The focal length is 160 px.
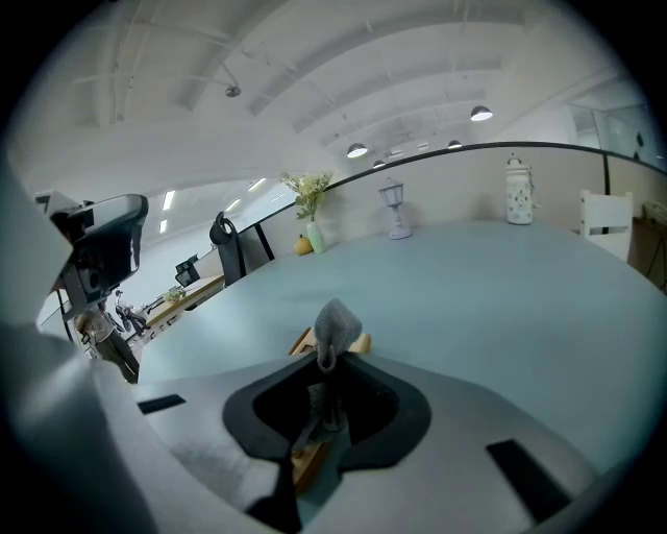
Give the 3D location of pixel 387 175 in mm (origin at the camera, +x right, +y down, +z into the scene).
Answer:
(191, -346, 500)

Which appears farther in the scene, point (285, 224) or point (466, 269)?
point (285, 224)

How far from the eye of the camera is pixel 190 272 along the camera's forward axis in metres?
2.310

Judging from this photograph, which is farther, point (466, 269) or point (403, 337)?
point (466, 269)

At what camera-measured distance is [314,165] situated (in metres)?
3.934

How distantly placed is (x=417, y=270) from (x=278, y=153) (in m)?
4.099

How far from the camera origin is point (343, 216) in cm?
64.5

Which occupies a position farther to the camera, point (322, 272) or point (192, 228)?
point (192, 228)

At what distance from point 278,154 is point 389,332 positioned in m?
4.176

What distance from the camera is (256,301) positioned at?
0.368 metres

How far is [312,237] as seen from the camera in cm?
59.4

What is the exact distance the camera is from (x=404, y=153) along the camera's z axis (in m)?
4.318

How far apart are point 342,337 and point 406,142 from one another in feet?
20.998

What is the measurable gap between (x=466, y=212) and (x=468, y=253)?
12.48 inches

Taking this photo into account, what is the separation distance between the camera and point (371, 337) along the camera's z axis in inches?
6.42

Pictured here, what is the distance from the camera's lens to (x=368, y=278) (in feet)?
0.969

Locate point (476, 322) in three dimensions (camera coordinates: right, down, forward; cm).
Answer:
(14.6, 5.2, 12.5)

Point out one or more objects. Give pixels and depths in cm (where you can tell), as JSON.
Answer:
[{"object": "calculator", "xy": [302, 459]}, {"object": "grey cloth", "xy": [334, 324], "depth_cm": 10.2}]
